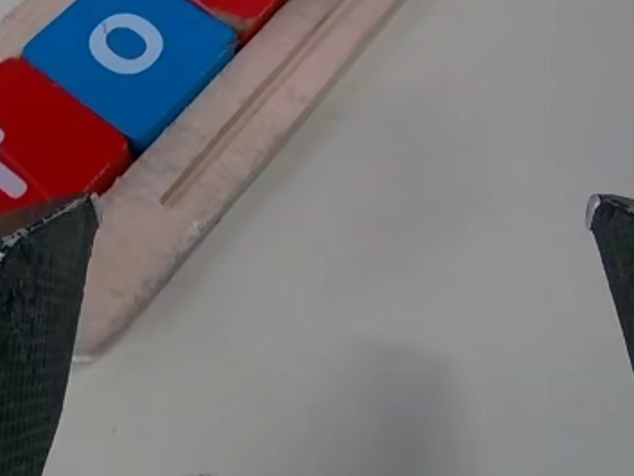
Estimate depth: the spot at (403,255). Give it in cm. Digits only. 13.7
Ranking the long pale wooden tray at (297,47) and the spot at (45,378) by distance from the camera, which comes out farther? long pale wooden tray at (297,47)
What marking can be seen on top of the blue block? It has a white ring shape that looks like the letter O.
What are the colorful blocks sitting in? A pale wooden tray
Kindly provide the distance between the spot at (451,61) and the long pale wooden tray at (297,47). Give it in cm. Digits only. 3.4
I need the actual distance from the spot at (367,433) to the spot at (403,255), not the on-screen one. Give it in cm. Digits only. 3.3
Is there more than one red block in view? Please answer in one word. Yes
